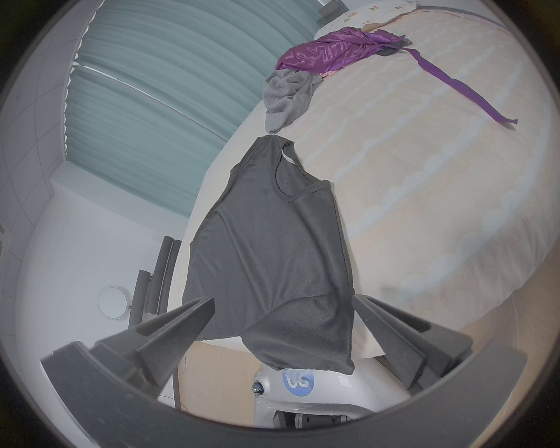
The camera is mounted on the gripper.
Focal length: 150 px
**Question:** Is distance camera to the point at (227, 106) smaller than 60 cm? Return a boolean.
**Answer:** False

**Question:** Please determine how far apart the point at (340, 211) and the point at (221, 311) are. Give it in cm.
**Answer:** Around 27.8 cm.

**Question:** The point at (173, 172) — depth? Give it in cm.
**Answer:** Around 174.9 cm.

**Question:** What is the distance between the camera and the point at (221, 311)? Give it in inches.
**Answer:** Around 10.3 in.

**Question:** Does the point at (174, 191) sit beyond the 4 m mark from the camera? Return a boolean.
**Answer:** False

